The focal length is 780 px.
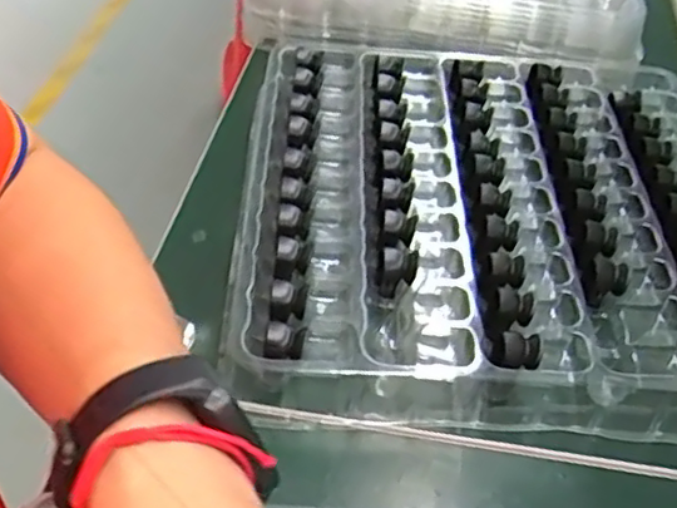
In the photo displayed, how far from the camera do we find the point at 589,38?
50.3cm

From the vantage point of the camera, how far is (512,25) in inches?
19.91

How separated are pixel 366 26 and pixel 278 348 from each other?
0.905 ft

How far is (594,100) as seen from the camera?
0.473 meters

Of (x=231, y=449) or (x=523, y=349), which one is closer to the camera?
(x=231, y=449)

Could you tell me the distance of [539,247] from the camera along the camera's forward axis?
37.6cm

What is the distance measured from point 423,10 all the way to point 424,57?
3.6 cm

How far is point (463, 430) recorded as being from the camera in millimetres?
322

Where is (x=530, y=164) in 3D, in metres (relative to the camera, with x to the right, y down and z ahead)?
(0.102, -0.047, 0.415)

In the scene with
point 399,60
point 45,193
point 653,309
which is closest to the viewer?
point 45,193

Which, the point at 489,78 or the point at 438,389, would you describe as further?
the point at 489,78

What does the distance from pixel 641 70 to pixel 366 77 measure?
174mm

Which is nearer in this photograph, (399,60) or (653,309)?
(653,309)

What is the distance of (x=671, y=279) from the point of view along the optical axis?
1.173 ft

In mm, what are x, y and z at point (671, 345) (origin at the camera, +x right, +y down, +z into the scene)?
(147, 40, 337)

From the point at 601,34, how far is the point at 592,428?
284 mm

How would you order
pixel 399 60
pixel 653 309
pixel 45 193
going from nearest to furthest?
pixel 45 193, pixel 653 309, pixel 399 60

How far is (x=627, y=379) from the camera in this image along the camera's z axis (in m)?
0.320

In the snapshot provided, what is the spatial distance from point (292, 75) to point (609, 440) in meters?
0.270

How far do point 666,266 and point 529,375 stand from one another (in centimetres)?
10.3

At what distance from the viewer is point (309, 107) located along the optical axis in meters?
0.441

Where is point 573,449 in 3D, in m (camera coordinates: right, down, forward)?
(0.098, 0.081, 0.318)

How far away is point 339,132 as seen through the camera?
43.5 cm
